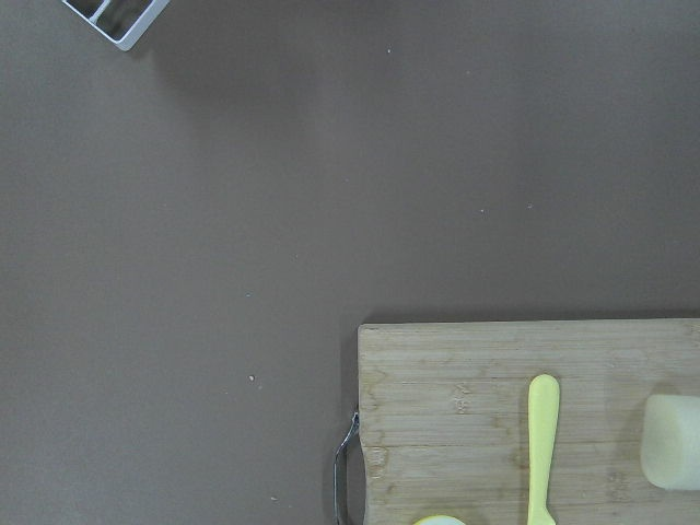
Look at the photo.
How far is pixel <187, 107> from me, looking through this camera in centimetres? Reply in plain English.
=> The range from the camera to pixel <187, 107> is 37.6 centimeters.
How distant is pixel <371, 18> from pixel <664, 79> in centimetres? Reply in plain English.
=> Between pixel <664, 79> and pixel <371, 18>, the distance is 22.6 centimeters.
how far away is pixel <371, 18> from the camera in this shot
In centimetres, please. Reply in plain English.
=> In camera coordinates, pixel <371, 18> has a depth of 37.9 centimeters.
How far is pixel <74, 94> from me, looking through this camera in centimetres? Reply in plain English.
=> The depth of pixel <74, 94> is 37.3 centimeters.
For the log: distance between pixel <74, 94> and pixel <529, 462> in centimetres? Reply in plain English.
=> Pixel <74, 94> and pixel <529, 462> are 42.3 centimeters apart.
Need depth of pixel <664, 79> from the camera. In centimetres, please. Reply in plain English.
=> The z-distance from the camera to pixel <664, 79> is 38.3 centimeters.
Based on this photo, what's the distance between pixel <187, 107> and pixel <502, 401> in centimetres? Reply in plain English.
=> A string stretched from pixel <187, 107> to pixel <502, 401> would measure 31.3 centimeters.
